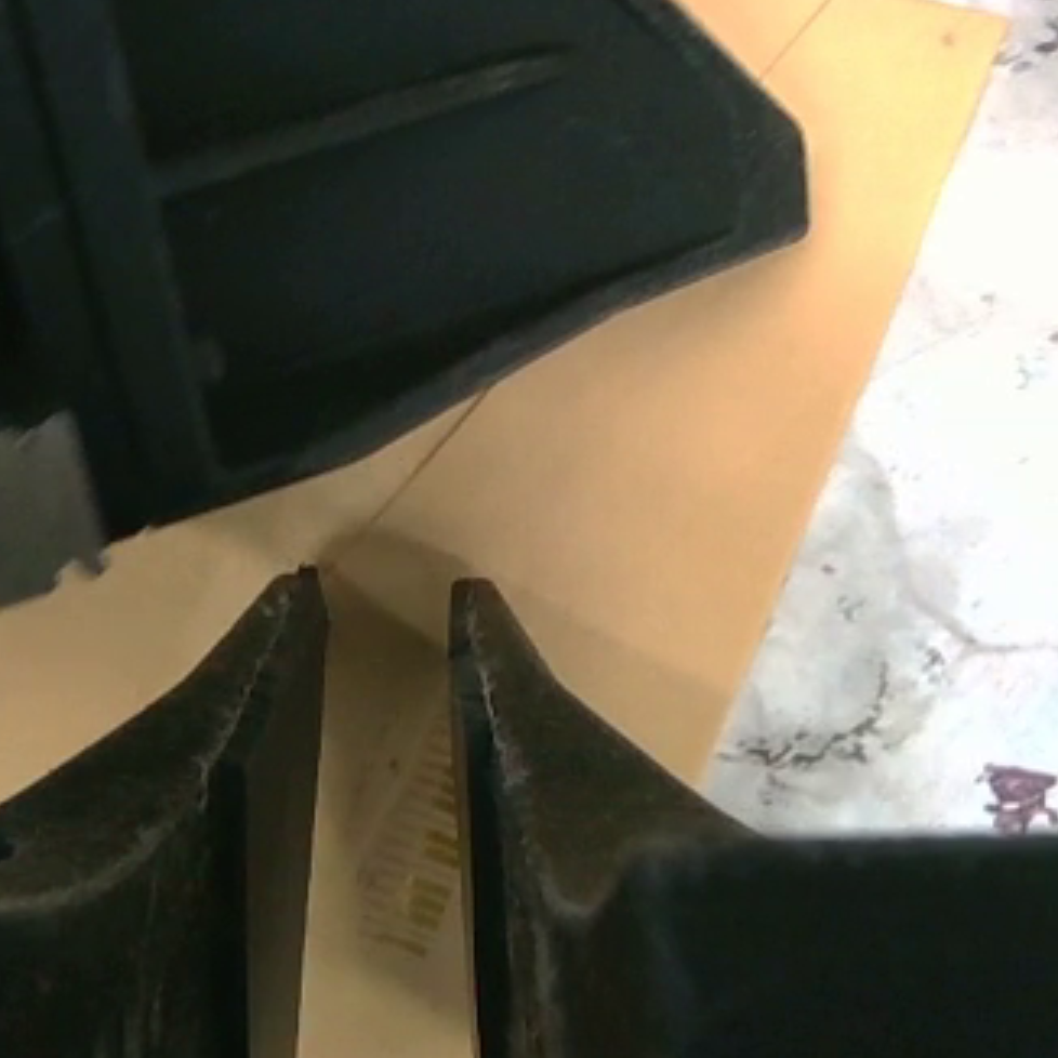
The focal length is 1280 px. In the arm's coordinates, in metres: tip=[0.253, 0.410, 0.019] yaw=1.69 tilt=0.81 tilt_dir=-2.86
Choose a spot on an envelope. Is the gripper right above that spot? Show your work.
Envelope: at (627, 485)
Spot straight below the gripper: (390, 606)
Offset right in the image ≈ 0.028 m
Offset up in the image ≈ 0.015 m
Image right, in the arm's axes = (cos(yaw), sin(yaw)) = (cos(1.69), sin(1.69)) = (-0.119, 0.993)
Image up, in the arm's axes = (-sin(yaw), cos(yaw)) = (-0.993, -0.119)
Move = offset right × image right + offset up × image up = 0.028 × (-0.119, 0.993) + 0.015 × (-0.993, -0.119) = (-0.018, 0.026) m
Goal = tip + move = (0.253, 0.410) + (-0.018, 0.026) = (0.235, 0.436) m
Distance to move = √((-0.018)² + 0.026²) = 0.032 m
Lined up (within 0.02 m)? 0.032 ≥ 0.02, so no
